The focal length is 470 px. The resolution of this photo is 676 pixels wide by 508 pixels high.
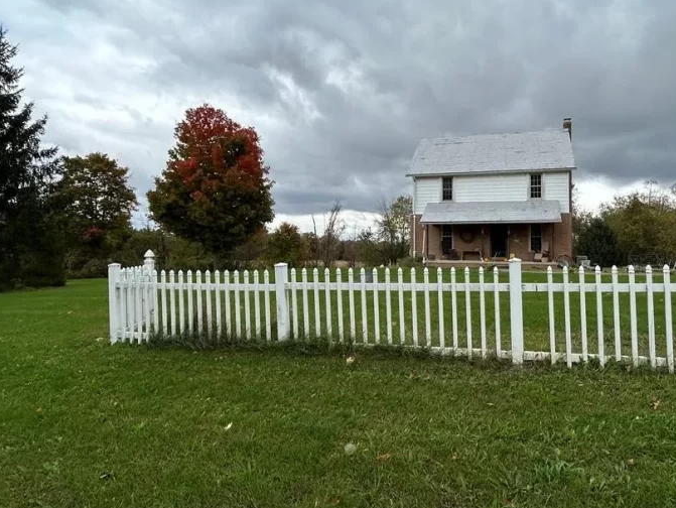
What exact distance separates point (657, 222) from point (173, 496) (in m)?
27.9

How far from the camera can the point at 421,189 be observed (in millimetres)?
27234

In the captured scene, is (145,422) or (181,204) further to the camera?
(181,204)

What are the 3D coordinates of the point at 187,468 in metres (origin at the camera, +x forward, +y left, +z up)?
(3.12, 0.94, -1.34)

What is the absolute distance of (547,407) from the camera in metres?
3.69

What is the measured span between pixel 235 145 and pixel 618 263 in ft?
68.6

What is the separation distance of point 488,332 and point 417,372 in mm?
1976

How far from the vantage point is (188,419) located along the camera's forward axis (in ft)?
13.0

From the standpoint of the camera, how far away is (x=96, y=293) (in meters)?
16.2

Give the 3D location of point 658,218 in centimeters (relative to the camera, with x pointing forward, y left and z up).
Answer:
(2404, -1729, 192)

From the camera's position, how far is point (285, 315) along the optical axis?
601 cm

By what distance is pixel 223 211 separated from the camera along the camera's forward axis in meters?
22.3

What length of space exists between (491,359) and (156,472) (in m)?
3.35

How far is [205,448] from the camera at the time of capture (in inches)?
134

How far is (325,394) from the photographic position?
14.3 ft

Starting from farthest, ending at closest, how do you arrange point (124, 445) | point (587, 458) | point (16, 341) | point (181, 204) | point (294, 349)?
1. point (181, 204)
2. point (16, 341)
3. point (294, 349)
4. point (124, 445)
5. point (587, 458)

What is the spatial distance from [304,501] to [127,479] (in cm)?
116

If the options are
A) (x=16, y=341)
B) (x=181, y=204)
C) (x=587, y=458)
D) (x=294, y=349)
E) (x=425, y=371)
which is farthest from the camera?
(x=181, y=204)

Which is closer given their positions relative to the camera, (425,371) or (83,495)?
(83,495)

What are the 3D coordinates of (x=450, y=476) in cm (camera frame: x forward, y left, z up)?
(280, -67, -131)

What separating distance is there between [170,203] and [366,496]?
21.5 meters

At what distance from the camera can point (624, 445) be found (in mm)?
2989

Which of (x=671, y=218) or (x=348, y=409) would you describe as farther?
(x=671, y=218)
